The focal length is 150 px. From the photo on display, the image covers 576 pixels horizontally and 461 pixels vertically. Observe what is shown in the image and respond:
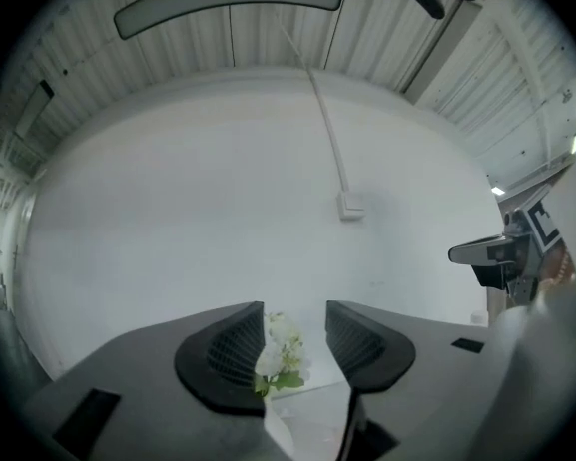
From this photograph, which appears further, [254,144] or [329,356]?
[254,144]

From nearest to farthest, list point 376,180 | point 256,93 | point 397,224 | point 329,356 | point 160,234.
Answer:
point 329,356 → point 160,234 → point 397,224 → point 376,180 → point 256,93

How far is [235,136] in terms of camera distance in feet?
1.847

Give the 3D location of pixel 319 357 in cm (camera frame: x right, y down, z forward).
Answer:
(9.2, 38.7, 37.3)

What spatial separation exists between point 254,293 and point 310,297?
0.168 m

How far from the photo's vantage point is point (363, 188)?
0.543m

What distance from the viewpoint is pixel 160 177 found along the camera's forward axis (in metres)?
0.493

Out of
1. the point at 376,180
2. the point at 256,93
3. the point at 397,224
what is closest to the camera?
the point at 397,224

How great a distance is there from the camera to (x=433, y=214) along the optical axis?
551 millimetres

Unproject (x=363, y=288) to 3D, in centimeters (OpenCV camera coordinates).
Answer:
(24.5, 19.2, 43.9)

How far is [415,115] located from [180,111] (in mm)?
1706

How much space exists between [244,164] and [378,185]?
55.1cm

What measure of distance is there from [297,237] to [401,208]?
0.469 metres

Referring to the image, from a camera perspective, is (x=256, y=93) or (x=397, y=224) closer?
(x=397, y=224)

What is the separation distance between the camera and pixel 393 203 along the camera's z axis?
1.768 ft

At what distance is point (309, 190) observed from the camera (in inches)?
20.40

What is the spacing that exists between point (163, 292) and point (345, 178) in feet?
2.512

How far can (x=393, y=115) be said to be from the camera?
2.448 feet

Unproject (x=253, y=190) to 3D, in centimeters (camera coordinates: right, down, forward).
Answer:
(-12.1, -13.9, 50.3)

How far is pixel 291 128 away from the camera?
0.597 metres

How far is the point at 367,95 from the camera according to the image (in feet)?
2.567

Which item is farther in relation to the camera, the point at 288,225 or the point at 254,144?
the point at 254,144

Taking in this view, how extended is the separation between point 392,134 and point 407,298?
0.873 metres
